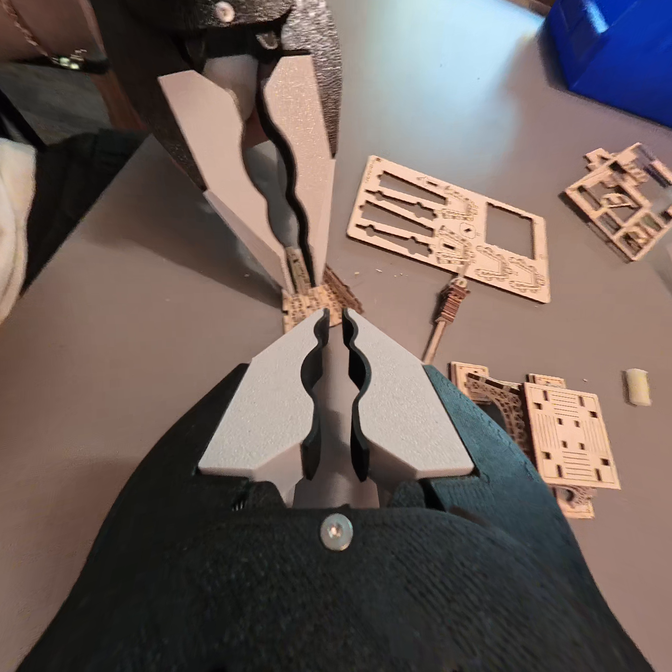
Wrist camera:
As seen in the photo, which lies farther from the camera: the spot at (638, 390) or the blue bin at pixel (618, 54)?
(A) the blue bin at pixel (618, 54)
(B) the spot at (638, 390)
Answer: A
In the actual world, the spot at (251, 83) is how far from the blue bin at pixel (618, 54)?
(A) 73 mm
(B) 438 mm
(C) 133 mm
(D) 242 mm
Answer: B
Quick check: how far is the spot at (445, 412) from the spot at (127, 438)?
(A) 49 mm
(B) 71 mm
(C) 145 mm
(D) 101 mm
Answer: C
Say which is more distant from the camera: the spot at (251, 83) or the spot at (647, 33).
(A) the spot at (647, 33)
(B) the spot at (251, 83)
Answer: A
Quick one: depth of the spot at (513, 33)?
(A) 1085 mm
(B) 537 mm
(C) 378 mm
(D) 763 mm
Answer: C
